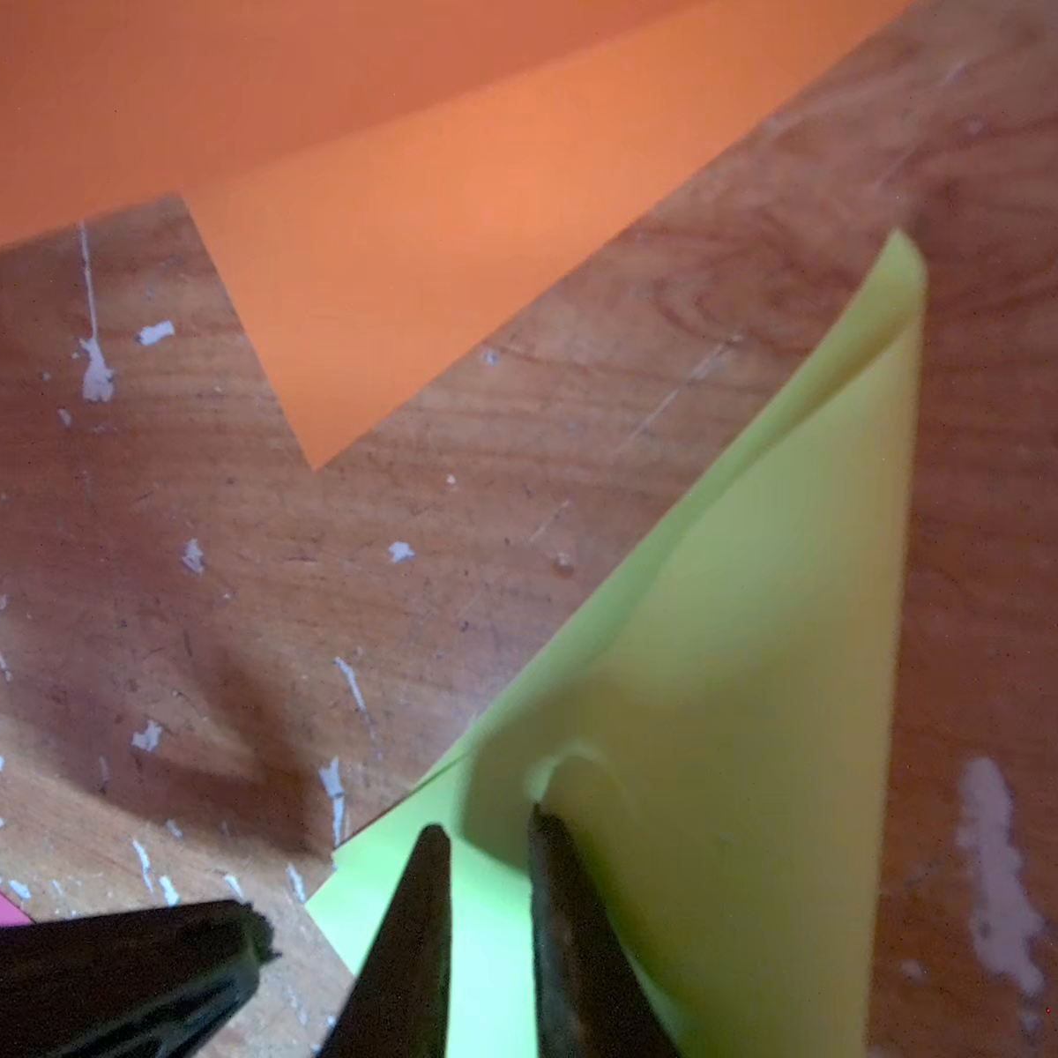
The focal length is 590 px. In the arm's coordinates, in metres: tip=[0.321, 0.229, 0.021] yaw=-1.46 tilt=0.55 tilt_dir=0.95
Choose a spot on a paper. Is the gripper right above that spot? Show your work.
Paper: at (693, 721)
Going straight down, the gripper lands at: (509, 834)
Offset right in the picture ≈ 0.029 m
Offset up in the picture ≈ 0.024 m
Picture right, in the arm's axes = (cos(yaw), sin(yaw)) = (cos(-1.46), sin(-1.46)) = (0.111, -0.994)
Picture up, in the arm's axes = (-sin(yaw), cos(yaw)) = (0.994, 0.111)
Move = offset right * picture right + offset up * picture up = 0.029 * (0.111, -0.994) + 0.024 * (0.994, 0.111) = (0.027, -0.026) m
Goal = tip + move = (0.321, 0.229) + (0.027, -0.026) = (0.348, 0.203) m
Length of the move = sqrt(0.027^2 + (-0.026)^2) = 0.037 m
Lined up (within 0.02 m)? 0.037 >= 0.02, so no
